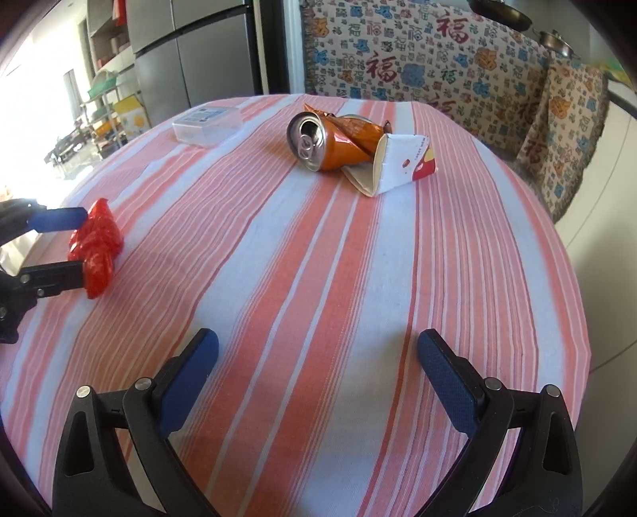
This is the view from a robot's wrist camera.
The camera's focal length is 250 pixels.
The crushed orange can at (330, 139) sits 16.4 centimeters from the camera.
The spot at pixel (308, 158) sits 18.5 centimeters from the camera.
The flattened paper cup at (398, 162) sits 15.0 centimeters from the camera.
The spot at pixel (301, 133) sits 17.7 centimeters from the camera.
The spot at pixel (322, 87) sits 79.3 centimeters from the camera.
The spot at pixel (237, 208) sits 16.8 centimeters from the camera.
